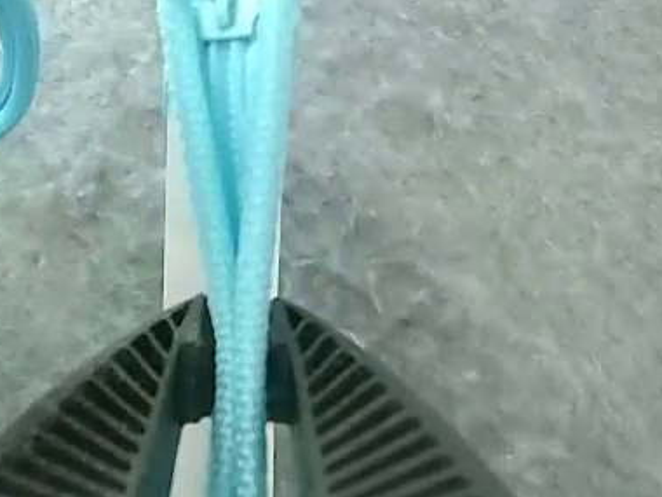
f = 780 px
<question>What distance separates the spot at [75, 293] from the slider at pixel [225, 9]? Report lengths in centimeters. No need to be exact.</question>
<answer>15cm.</answer>
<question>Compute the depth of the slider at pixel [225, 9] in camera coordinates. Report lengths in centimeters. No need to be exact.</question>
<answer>13cm.</answer>
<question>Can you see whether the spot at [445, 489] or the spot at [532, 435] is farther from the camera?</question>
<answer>The spot at [532, 435].</answer>
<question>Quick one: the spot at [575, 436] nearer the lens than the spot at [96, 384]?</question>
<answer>No.</answer>
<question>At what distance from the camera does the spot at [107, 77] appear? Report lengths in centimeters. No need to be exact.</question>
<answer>28cm.</answer>
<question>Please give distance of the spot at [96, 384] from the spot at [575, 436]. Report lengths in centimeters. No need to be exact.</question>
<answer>21cm.</answer>
